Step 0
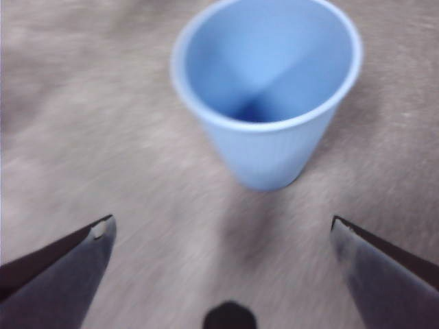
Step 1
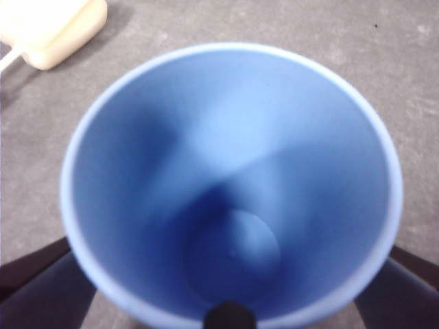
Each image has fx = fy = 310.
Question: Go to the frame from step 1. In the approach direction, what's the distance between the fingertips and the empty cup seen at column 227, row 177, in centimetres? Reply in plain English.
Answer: Along the gripper's pointing direction, the empty cup seen at column 227, row 177 lies ahead of the fingertips by 1.5 centimeters.

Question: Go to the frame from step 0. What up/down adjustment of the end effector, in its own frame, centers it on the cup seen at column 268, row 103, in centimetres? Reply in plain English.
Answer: Aligning the fingers with the cup seen at column 268, row 103, as seen in the wrist camera, takes a vertical move of 3.4 centimeters up.

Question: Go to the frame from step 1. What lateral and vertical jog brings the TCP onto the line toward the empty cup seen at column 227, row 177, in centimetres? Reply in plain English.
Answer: Pointing the fingers straight at the empty cup seen at column 227, row 177 calls for a shift of 0.1 centimeters right and 1.5 centimeters up.

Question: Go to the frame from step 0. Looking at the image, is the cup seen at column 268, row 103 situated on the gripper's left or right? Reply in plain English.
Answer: The cup seen at column 268, row 103 is positioned to the gripper's right.

